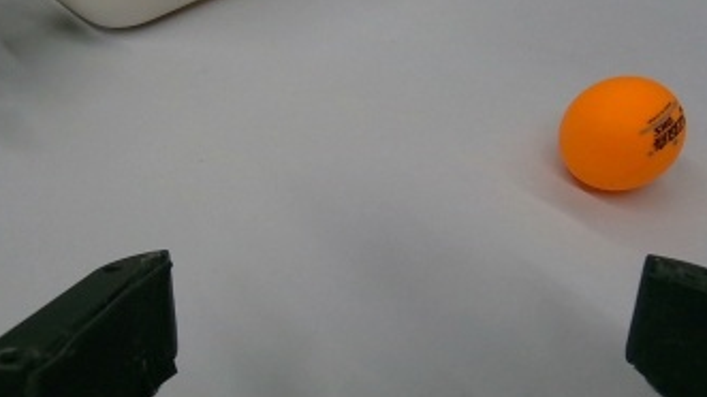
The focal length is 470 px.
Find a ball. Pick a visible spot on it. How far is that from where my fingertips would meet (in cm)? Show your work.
Where the fingertips would meet: pixel (390, 257), depth: about 11.2 cm
Ball: pixel (622, 133), depth: about 15.2 cm
Ahead = object depth - fingertip depth = 15.2 - 11.2 = 4.0 cm
Right of the fingertips: about 7.9 cm
Down from the fingertips: about -3.8 cm
Total distance = sqrt(ahead^2 + right^2 + down^2) = sqrt(4.0^2 + 7.9^2 + (-3.8)^2) = 9.6 cm
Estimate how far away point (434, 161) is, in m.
0.19
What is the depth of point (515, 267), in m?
0.15
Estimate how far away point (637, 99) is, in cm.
15.4
